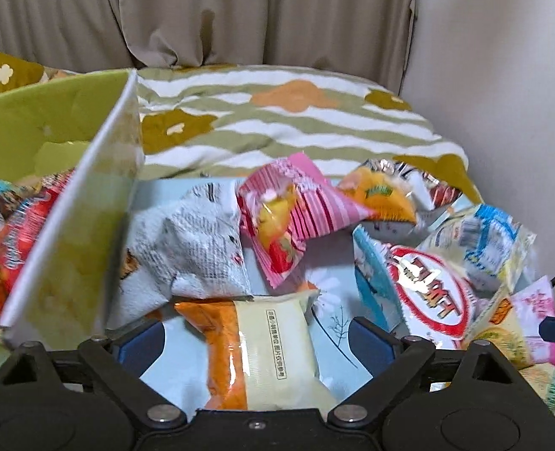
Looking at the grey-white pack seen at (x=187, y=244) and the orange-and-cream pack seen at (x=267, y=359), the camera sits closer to the orange-and-cream pack.
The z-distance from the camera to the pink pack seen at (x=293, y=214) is 9.7 in.
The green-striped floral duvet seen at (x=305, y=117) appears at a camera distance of 34.0 in.
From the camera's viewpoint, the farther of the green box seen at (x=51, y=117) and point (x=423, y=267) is the green box seen at (x=51, y=117).
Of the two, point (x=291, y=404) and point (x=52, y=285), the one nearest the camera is point (x=52, y=285).
